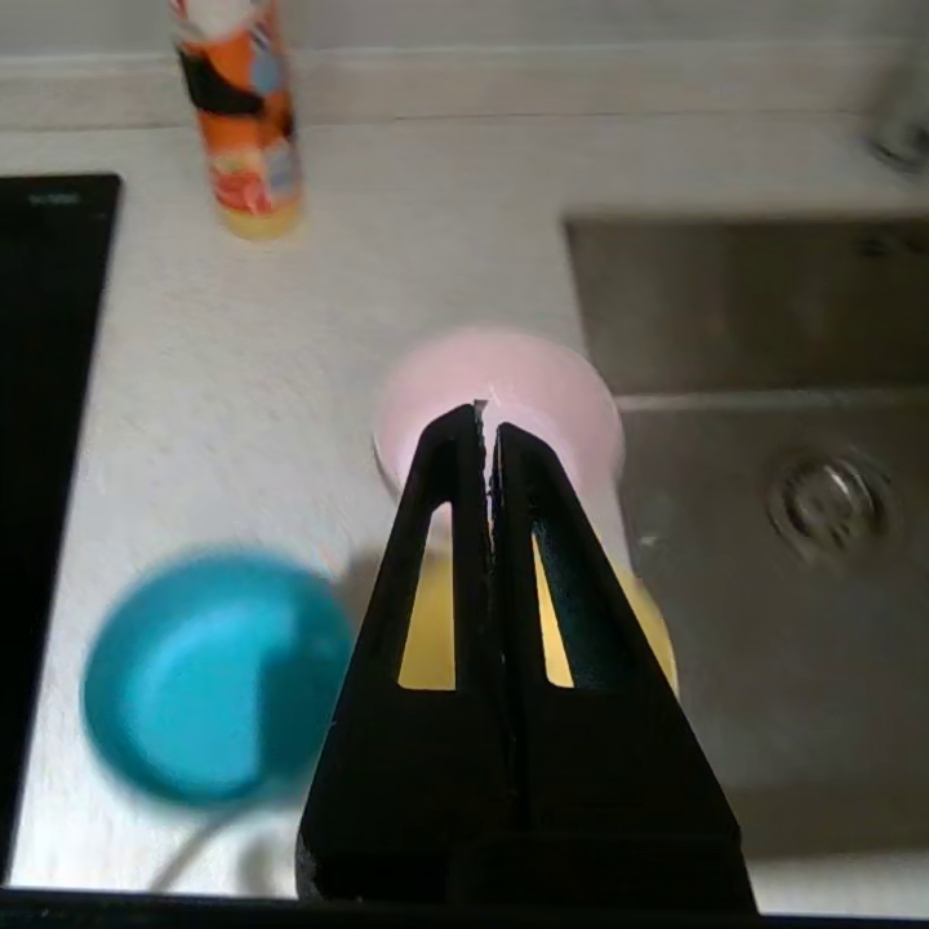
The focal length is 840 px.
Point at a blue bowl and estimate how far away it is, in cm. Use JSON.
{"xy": [219, 656], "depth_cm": 38.6}
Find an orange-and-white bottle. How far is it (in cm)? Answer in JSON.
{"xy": [231, 49], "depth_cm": 41.1}
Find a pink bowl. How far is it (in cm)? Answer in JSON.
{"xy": [494, 365], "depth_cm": 45.1}
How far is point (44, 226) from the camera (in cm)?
52.4
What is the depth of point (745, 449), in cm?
72.5
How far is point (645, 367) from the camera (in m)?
0.702
